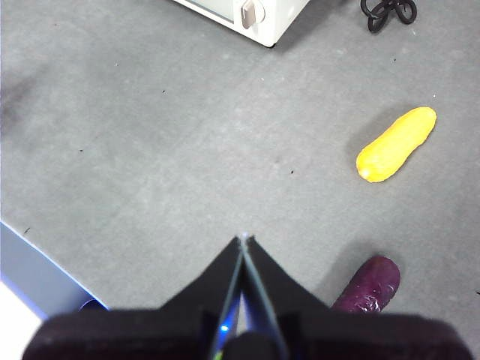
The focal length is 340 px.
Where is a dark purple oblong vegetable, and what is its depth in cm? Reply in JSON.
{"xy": [373, 284], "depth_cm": 34.2}
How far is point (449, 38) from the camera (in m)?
0.514
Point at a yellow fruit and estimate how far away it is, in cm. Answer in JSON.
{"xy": [384, 155], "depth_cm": 39.6}
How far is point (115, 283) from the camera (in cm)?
38.4
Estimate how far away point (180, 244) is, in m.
0.400
